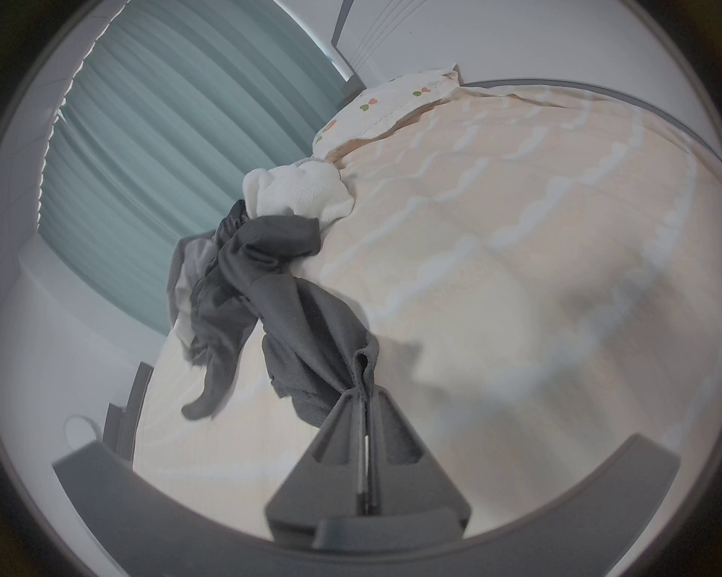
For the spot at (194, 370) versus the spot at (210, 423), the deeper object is the spot at (194, 370).
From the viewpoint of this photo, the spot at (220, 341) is 21.0 centimetres away.
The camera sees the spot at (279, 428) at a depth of 12.1 centimetres.
